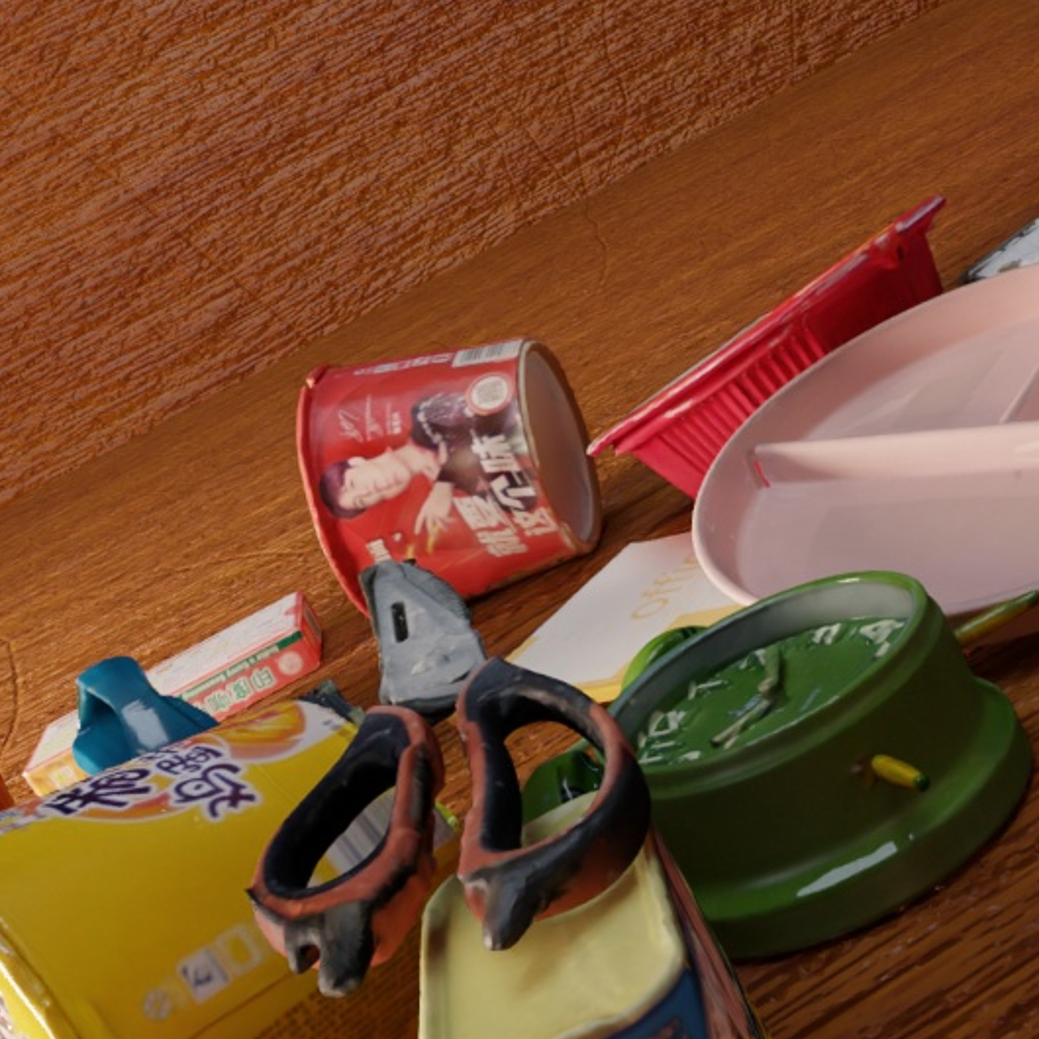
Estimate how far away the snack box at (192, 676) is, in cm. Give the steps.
Edges: (25, 782), (317, 623)
Real size ≈ 17.4 cm
Apparent size = sqrt((317 - 25)^2 + (782 - 623)^2) = 332 px
Focal length ≈ 1800 px
Depth = focal length * real size / apparent size = 1800 * 17.4 / 332 = 94.3 cm
